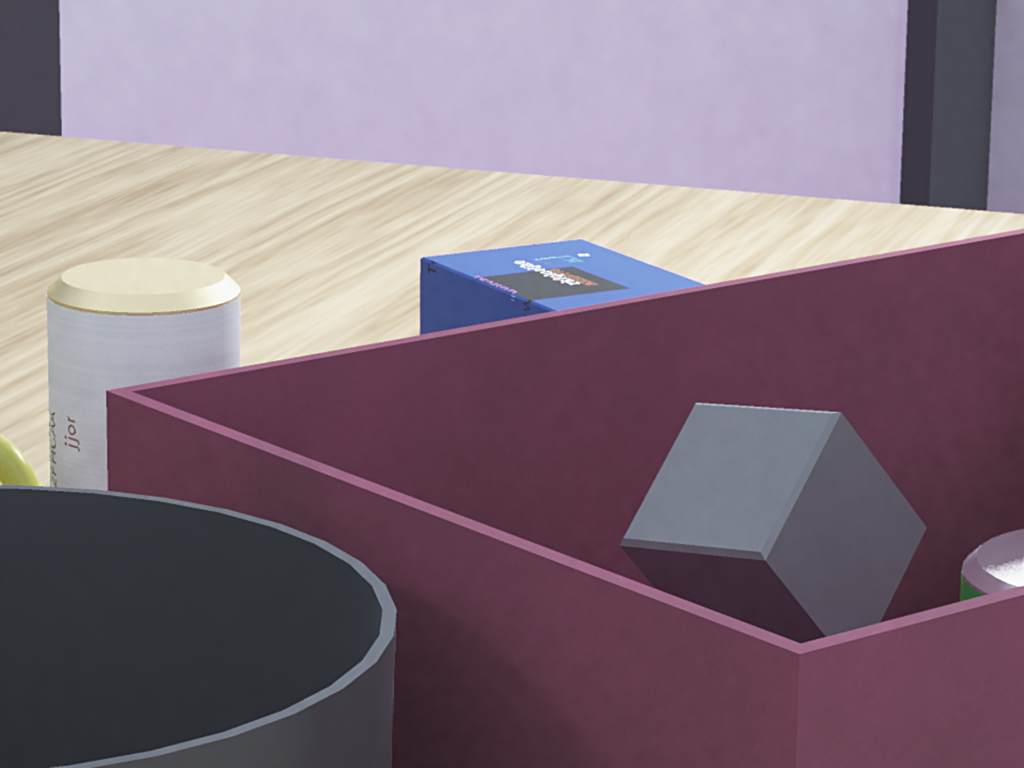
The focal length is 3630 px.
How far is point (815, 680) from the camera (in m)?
0.741
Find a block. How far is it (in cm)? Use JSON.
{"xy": [775, 522], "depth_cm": 90.4}
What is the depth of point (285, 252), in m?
1.642
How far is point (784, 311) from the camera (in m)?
1.074
